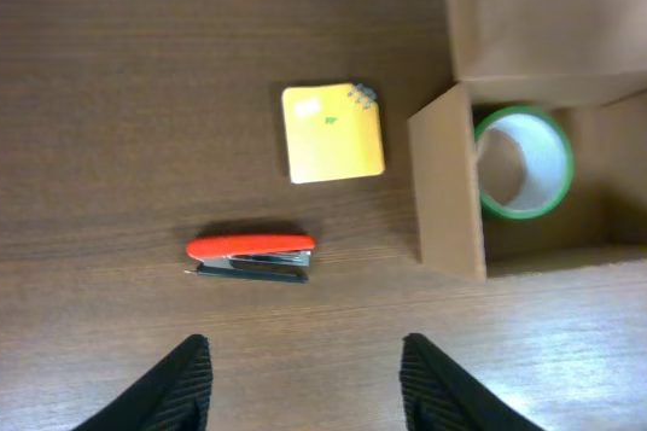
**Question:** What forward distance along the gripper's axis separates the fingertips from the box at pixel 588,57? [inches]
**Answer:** 8.4

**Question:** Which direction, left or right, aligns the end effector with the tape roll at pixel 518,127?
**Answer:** right

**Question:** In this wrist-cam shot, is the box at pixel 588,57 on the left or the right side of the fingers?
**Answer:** right

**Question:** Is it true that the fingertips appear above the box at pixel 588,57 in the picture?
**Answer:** no

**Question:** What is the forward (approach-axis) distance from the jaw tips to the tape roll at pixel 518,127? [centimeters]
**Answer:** 26.1

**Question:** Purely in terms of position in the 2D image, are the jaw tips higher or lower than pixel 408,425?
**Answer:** higher

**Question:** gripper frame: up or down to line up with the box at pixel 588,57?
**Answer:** up

